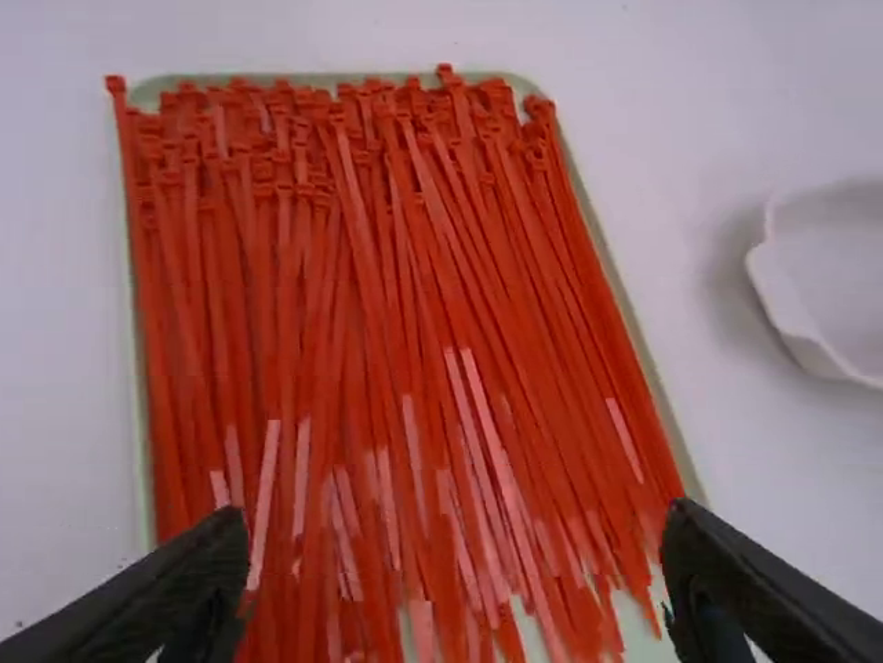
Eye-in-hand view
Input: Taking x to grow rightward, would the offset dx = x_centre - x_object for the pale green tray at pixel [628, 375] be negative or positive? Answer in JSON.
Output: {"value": "negative"}
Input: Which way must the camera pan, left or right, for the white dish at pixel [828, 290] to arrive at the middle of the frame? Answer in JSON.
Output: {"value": "right"}
